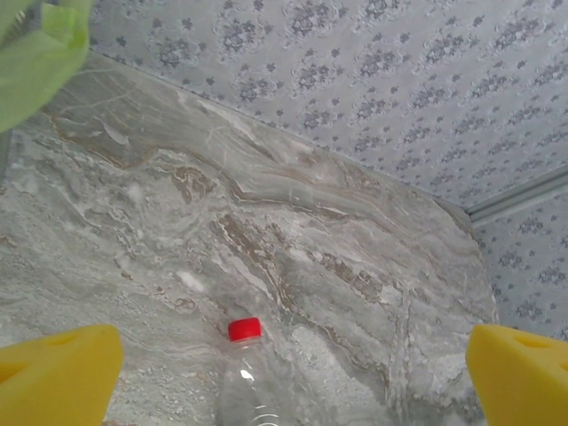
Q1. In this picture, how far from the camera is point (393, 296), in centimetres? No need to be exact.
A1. 54 cm

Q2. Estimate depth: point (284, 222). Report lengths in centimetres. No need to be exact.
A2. 47 cm

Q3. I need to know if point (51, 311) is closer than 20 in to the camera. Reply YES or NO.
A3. YES

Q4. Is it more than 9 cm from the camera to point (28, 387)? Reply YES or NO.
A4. NO

